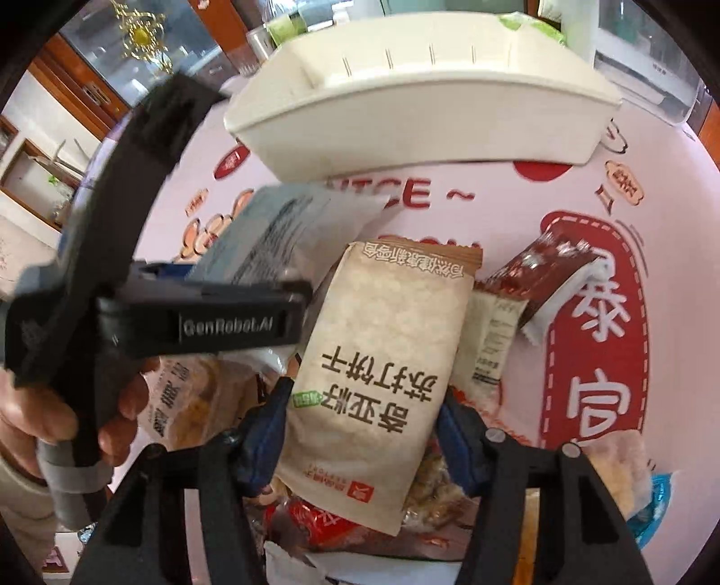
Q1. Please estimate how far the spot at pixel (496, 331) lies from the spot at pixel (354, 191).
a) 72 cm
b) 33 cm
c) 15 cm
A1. c) 15 cm

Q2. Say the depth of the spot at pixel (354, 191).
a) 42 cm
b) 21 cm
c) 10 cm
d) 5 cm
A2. b) 21 cm

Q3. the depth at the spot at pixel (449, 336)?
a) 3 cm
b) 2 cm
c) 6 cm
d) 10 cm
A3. d) 10 cm

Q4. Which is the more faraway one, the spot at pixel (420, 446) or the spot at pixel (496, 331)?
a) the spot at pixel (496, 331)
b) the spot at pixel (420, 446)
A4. a) the spot at pixel (496, 331)

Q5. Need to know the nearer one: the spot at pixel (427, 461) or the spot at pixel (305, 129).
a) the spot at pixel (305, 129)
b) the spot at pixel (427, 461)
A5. b) the spot at pixel (427, 461)

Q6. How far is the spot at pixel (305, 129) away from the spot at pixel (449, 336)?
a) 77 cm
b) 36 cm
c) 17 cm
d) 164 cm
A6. c) 17 cm

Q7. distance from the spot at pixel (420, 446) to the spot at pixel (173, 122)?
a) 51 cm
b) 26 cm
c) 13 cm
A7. c) 13 cm

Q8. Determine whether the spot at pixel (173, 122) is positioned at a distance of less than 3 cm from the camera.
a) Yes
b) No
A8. b) No

